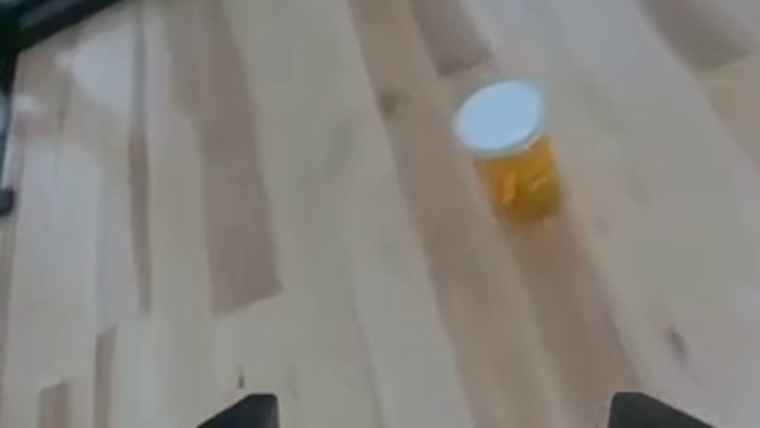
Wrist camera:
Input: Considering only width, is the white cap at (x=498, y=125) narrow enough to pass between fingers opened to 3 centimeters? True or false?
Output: False.
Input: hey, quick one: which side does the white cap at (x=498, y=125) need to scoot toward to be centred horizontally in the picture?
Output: Left.
